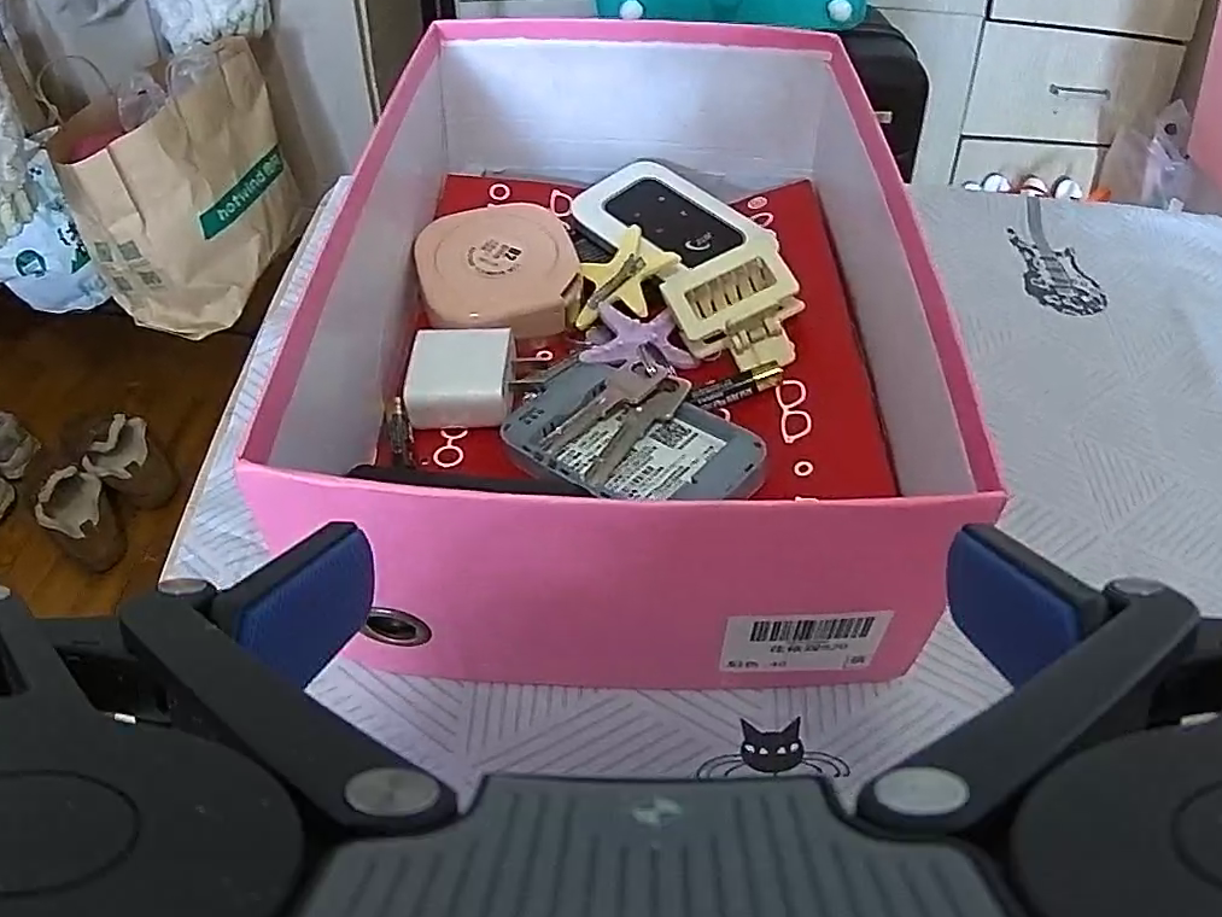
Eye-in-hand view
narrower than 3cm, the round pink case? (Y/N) N
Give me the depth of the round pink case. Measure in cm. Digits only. 39.5
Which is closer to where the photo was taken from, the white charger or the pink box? pink box
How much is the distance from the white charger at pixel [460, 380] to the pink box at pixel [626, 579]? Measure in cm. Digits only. 14.3
